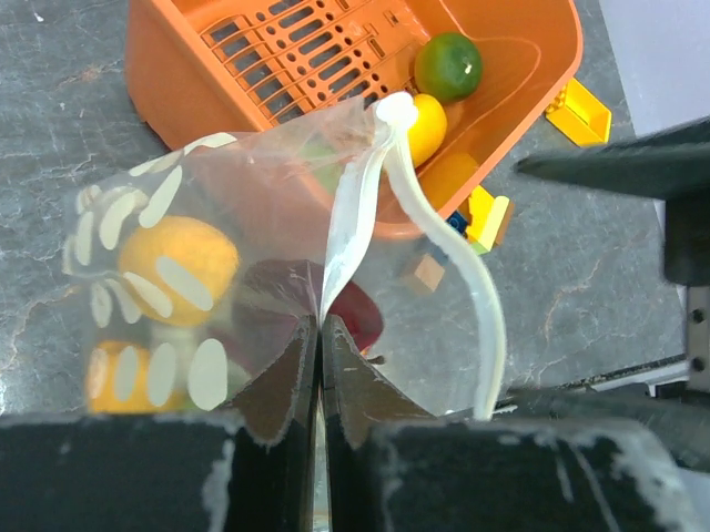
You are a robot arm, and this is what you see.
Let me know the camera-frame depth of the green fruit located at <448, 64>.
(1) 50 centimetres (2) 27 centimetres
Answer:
(1) 50 centimetres
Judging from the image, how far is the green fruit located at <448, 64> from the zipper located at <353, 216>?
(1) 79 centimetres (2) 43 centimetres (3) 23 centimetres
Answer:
(2) 43 centimetres
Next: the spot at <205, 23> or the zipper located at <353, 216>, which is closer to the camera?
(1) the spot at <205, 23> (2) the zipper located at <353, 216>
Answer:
(2) the zipper located at <353, 216>
